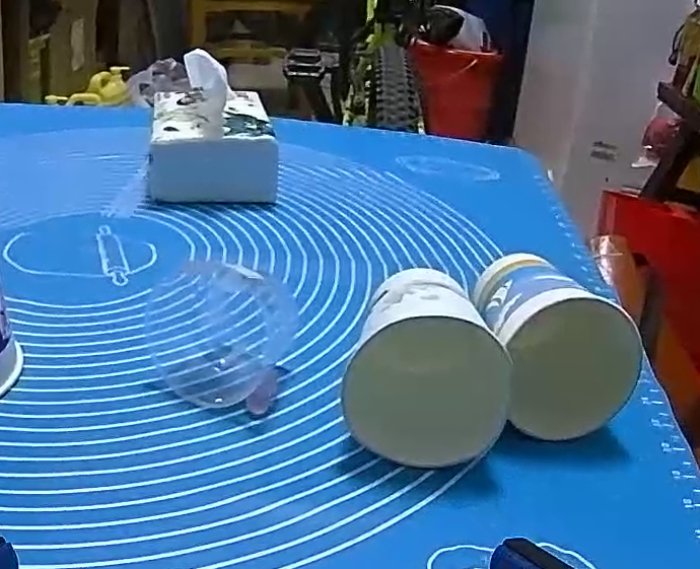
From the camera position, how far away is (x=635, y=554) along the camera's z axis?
27.7 centimetres

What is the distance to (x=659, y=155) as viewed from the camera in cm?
135.5

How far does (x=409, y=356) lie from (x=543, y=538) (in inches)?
3.51

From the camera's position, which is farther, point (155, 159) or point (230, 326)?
point (155, 159)

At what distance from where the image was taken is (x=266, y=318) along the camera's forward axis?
0.403 meters

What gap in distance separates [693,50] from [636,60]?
0.272 m

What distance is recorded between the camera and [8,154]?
61.0cm

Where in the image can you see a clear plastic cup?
[218,334]

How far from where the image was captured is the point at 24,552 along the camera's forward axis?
0.240 meters

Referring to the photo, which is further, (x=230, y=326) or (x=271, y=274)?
(x=271, y=274)

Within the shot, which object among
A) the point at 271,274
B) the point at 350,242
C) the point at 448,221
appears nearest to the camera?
the point at 271,274

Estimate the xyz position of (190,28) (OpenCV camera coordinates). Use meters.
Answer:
(-0.442, -0.749, 2.090)

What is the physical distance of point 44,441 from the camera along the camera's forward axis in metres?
0.294

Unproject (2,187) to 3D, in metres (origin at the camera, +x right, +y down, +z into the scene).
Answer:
(-0.265, -0.081, 0.543)

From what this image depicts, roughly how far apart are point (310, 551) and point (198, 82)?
402mm

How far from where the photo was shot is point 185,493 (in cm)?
27.9

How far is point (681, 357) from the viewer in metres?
0.769

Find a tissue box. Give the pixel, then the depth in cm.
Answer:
(213, 151), 51.8 cm

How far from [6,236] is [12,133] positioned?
244mm
